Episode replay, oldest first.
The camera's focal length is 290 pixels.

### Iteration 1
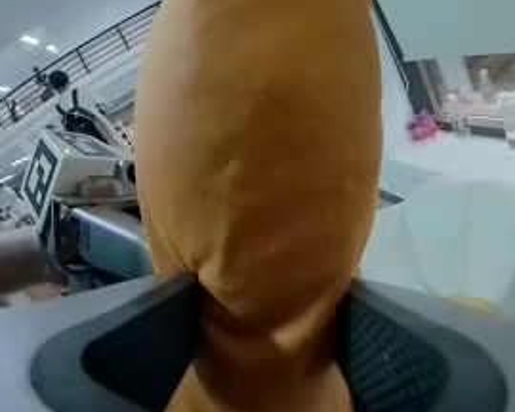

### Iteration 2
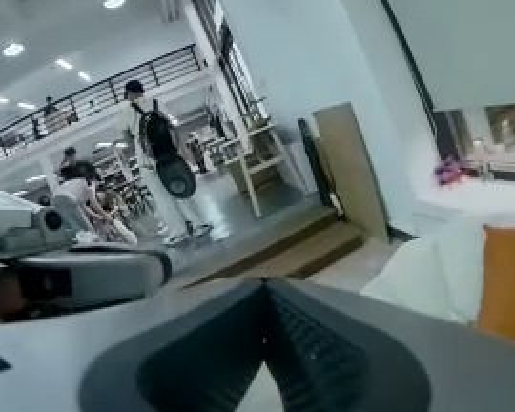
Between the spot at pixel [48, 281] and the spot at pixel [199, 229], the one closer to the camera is the spot at pixel [48, 281].
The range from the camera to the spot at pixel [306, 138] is 2521 mm.
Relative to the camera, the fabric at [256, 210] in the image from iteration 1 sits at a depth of 81 mm.
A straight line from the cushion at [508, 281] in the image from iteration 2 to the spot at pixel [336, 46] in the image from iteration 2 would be 1423 mm long.
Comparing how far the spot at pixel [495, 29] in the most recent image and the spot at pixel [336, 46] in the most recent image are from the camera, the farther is the spot at pixel [336, 46] in the most recent image.
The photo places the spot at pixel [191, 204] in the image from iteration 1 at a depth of 90 mm.
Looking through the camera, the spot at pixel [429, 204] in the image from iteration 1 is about 878 mm away.
